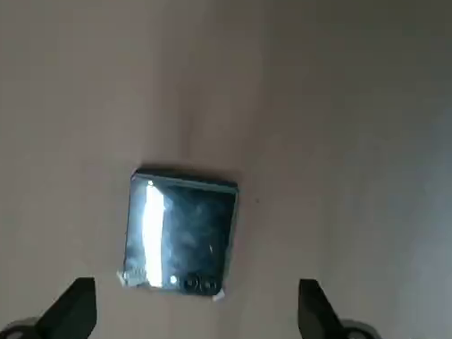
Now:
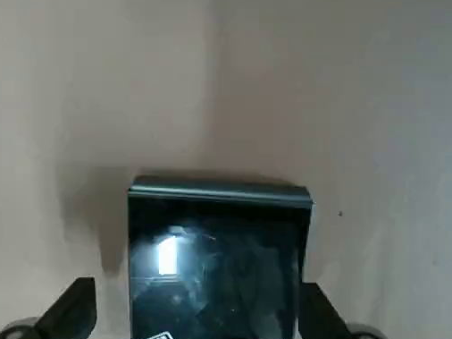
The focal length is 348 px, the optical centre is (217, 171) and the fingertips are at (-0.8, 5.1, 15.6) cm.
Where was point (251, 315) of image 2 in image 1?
[200, 258]
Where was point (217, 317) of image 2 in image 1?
[179, 259]
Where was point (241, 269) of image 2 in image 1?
[195, 230]
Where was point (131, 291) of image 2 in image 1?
[127, 240]
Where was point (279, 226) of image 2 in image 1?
[218, 203]
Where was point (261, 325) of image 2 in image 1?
[205, 265]
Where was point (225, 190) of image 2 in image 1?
[189, 181]
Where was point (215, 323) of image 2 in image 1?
[177, 263]
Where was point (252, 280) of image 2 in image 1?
[201, 236]
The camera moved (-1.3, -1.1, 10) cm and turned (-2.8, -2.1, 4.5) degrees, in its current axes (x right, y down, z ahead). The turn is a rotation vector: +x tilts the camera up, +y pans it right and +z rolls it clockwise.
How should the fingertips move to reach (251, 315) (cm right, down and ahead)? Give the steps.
Same point in image 1: (200, 258)
Lens distortion: small
Without the rotation = (200, 258) rotated by (2.8, 2.1, -4.5) degrees = (219, 241)
Disparity in y = 241 - 315 = -74 px
Pixels from centre = 241 - 171 = 70 px
Depth = (focal length * move down - pixels from centre * move ahead) / disparity = (348 * (-1.1) - 70 * 10) / (-74) = (-382.8 - 700) / (-74) = -1082.8 / (-74) = 14.6 cm
Right of the camera = (x - centre x) * depth / focal length = (251 - 217) * 14.6 / 348 = 1.4 cm
Down from the camera = (y - centre y) * depth / focal length = (315 - 171) * 14.6 / 348 = 6.0 cm
From the fingertips = (right, down, depth) - fingertips = (1.4, 6.0, 14.6) - (-0.8, 5.1, 15.6) = (2.2, 0.9, -1.0) cm
Would the fingertips close on that exact spot? maybe
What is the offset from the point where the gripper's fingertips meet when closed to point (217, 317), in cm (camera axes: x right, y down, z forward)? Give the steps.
Same point in image 1: (179, 259)
Lens distortion: small
Without the rotation = (179, 259) rotated by (2.8, 2.1, -4.5) degrees = (198, 243)
Disparity in y = 243 - 317 = -74 px
Pixels from centre = 243 - 171 = 72 px
Depth = (focal length * move down - pixels from centre * move ahead) / disparity = (348 * (-1.1) - 72 * 10) / (-74) = (-382.8 - 720) / (-74) = -1102.8 / (-74) = 14.9 cm
Right of the camera = (x - centre x) * depth / focal length = (217 - 217) * 14.9 / 348 = 0.0 cm
Down from the camera = (y - centre y) * depth / focal length = (317 - 171) * 14.9 / 348 = 6.3 cm
From the fingertips = (right, down, depth) - fingertips = (0.0, 6.3, 14.9) - (-0.8, 5.1, 15.6) = (0.8, 1.2, -0.7) cm
Would the fingertips close on that exact spot? maybe
